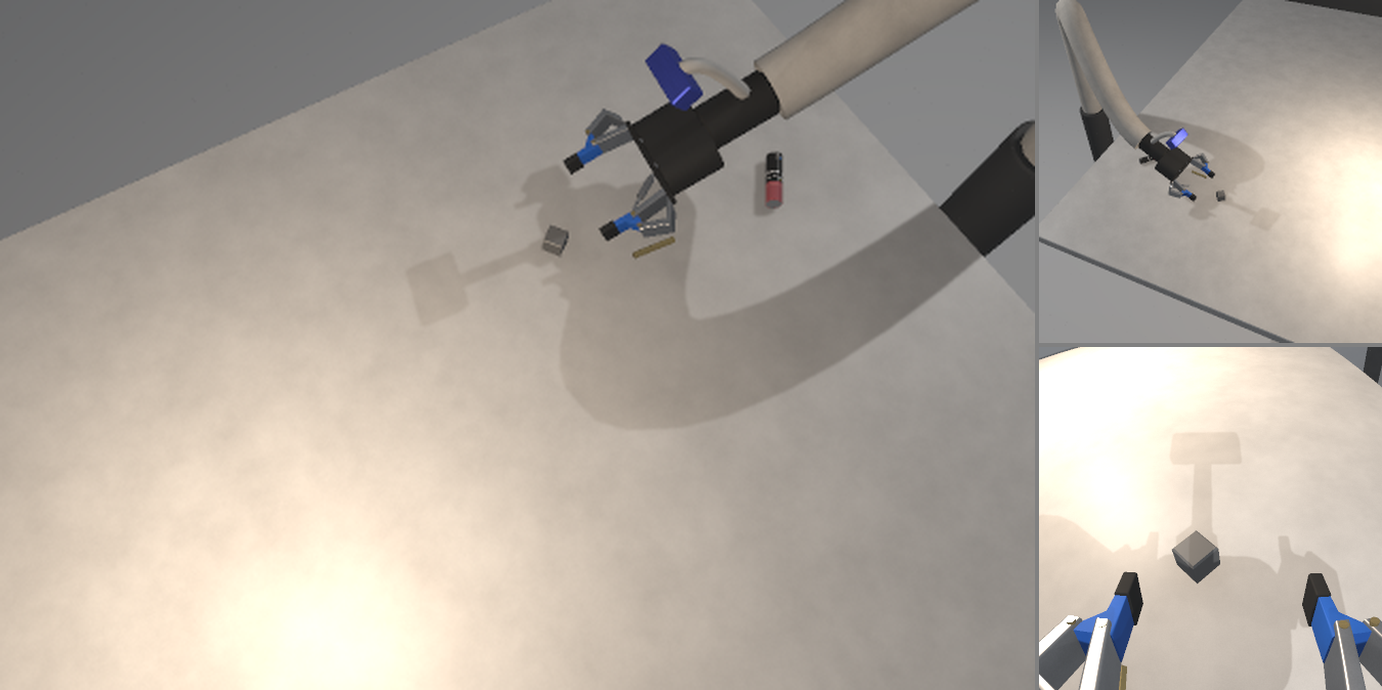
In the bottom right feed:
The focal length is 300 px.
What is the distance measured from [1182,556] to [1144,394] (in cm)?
30.1

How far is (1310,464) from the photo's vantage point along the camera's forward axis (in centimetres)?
26.7

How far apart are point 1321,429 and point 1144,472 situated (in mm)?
197

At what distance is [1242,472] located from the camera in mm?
266

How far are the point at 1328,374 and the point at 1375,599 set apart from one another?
0.375 meters

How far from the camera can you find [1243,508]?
238mm

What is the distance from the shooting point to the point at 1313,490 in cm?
24.4

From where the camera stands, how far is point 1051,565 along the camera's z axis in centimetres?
21.7

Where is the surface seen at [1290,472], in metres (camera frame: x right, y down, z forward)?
(0.073, -0.042, 0.261)

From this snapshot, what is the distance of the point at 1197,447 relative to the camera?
298 mm

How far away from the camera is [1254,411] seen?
336mm

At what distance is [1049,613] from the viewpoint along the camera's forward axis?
189mm

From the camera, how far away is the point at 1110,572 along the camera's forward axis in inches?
8.24

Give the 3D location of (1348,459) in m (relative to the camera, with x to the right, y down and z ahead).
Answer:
(0.136, -0.057, 0.267)

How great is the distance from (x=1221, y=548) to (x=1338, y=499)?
10.8 centimetres

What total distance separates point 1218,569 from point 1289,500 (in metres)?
0.085

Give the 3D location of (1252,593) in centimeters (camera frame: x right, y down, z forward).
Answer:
(2.7, 4.9, 19.0)

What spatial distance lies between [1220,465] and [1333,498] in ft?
0.353
